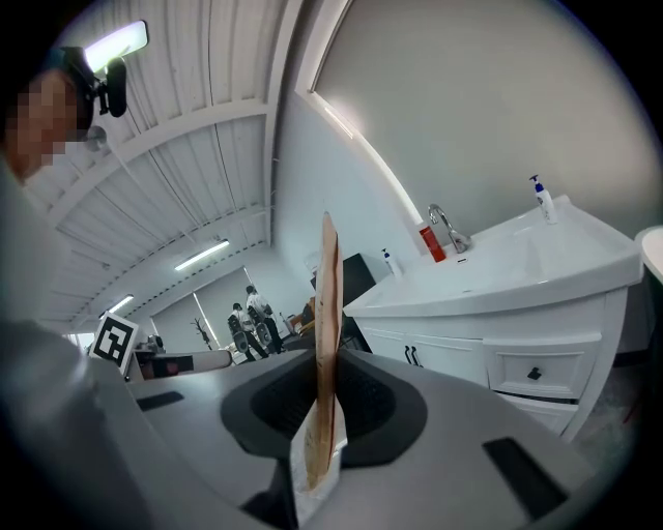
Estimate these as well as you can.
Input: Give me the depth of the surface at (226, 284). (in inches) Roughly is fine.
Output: 141 inches
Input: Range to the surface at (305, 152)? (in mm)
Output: 1333 millimetres
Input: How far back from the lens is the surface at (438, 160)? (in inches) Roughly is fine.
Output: 27 inches
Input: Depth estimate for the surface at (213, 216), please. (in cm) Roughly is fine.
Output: 227 centimetres
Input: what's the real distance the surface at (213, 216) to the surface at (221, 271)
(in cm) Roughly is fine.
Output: 177 centimetres
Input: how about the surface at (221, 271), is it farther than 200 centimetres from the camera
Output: yes
